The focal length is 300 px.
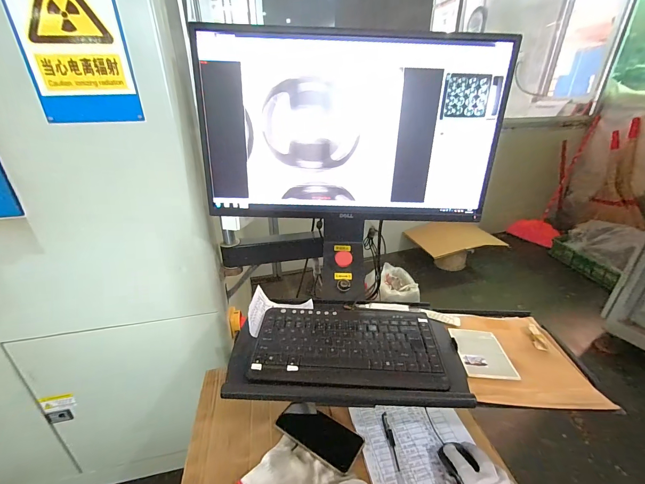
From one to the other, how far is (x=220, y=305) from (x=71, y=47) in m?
0.59

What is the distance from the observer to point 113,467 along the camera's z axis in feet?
2.94

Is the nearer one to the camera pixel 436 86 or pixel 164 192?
pixel 436 86

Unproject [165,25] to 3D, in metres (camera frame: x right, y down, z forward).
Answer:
(-0.275, -0.380, 0.521)

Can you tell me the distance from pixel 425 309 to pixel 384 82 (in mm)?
448

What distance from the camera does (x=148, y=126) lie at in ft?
1.86

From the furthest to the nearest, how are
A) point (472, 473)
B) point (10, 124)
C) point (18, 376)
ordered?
point (18, 376) > point (10, 124) > point (472, 473)

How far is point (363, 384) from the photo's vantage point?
0.46m

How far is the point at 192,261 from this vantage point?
70.2 centimetres

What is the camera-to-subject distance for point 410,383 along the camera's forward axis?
0.45 metres

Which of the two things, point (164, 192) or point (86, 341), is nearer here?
point (164, 192)

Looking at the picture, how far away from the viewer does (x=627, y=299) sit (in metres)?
1.35

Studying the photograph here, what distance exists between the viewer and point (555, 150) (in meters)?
2.21

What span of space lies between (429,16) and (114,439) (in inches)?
102.55

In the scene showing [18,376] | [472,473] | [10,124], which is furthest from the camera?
[18,376]

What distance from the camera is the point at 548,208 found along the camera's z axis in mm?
2367

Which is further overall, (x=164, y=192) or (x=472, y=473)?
(x=164, y=192)

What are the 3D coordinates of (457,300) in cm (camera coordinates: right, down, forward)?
(92.1, 40.2, 202.4)

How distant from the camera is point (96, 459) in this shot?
2.921 ft

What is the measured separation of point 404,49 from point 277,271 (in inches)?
72.85

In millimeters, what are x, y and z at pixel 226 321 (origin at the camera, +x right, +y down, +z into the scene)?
(-264, 217, 815)

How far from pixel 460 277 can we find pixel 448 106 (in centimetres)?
184.4

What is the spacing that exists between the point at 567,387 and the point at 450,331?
18.1cm
